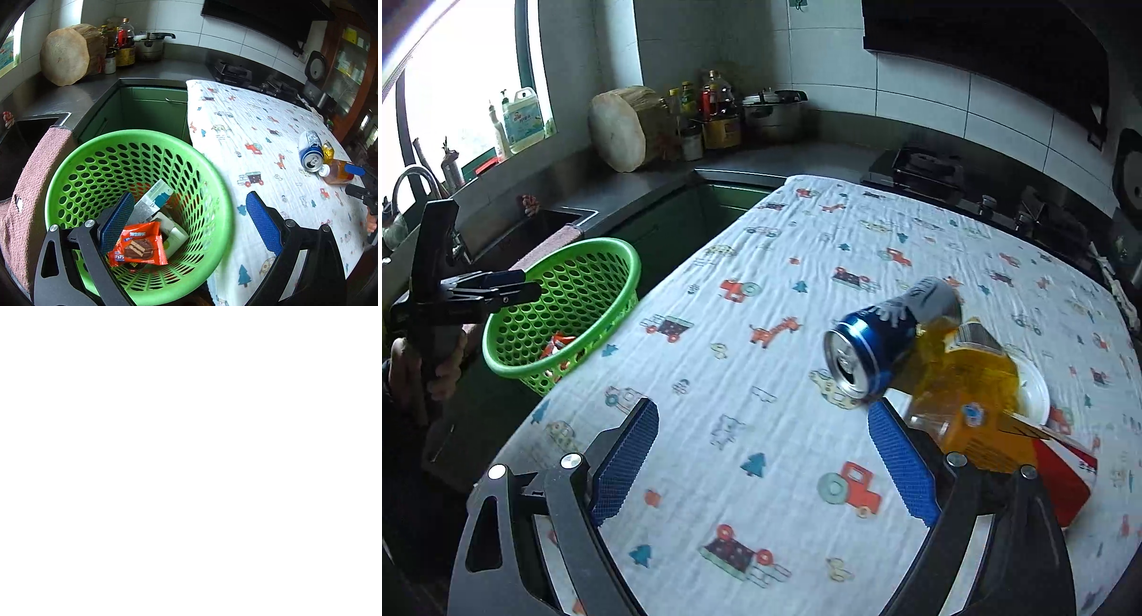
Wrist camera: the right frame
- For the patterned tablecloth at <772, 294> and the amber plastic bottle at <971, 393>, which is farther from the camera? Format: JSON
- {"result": "patterned tablecloth"}
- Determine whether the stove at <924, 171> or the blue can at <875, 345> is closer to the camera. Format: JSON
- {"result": "blue can"}
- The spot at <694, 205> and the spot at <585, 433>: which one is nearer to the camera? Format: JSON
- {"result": "spot at <585, 433>"}
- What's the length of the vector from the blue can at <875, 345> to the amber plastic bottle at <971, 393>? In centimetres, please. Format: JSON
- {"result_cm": 7.1}
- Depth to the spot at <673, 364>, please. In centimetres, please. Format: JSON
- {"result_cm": 25.1}
